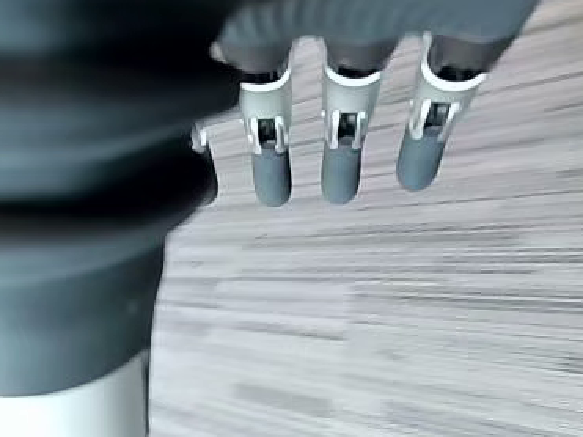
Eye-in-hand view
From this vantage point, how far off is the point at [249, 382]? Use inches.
The point at [249, 382] has a depth from the camera of 33.6 in.
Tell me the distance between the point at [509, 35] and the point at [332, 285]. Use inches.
The real-world distance between the point at [509, 35] and the point at [332, 285] is approximately 30.1 in.
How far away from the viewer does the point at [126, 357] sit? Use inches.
The point at [126, 357] is at a depth of 3.1 in.
